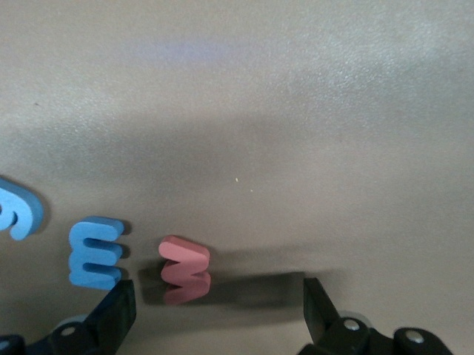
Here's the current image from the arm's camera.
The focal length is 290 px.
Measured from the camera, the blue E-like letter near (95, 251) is 14.2 cm away.
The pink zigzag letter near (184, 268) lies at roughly 14.4 cm from the camera.
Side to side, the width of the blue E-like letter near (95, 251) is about 2.5 cm.
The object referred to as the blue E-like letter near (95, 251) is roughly 3.8 cm long.
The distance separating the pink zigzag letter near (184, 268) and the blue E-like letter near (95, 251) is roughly 4.5 cm.
